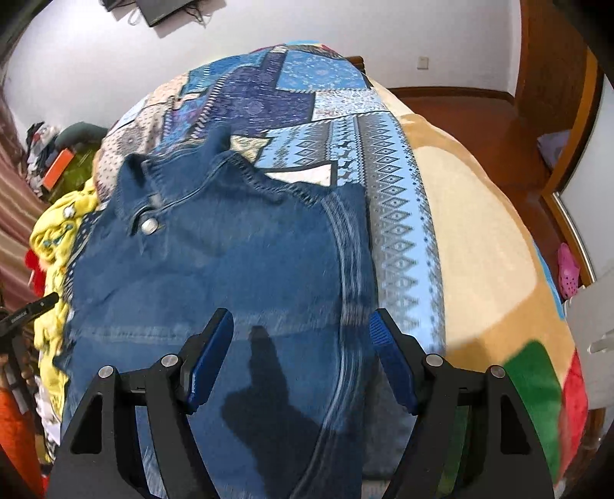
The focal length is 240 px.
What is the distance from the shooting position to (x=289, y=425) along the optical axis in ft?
0.363

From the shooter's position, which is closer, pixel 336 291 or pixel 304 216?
pixel 336 291

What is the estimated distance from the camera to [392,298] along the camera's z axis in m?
0.147

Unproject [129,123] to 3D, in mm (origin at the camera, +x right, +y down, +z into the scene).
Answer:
(-459, -354, 443)

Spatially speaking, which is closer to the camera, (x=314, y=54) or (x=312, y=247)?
(x=312, y=247)

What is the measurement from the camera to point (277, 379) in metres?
0.130

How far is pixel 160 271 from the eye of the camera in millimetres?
206

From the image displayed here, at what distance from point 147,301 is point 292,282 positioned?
15.0cm

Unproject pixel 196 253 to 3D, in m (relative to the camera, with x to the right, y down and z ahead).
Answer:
(-0.095, -0.001, 0.204)

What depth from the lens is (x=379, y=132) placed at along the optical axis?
24.0 cm

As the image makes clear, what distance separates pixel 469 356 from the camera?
0.108 metres

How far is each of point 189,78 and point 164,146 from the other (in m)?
0.317

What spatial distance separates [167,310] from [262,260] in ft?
0.331

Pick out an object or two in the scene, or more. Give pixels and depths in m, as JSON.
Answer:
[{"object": "patchwork bedspread", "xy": [395, 192], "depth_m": 0.190}, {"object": "blue denim jacket", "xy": [230, 261], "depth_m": 0.188}]

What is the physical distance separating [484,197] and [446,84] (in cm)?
163.9

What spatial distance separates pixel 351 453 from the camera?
0.095 m

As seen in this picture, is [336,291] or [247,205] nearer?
[336,291]

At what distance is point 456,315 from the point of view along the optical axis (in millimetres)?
125
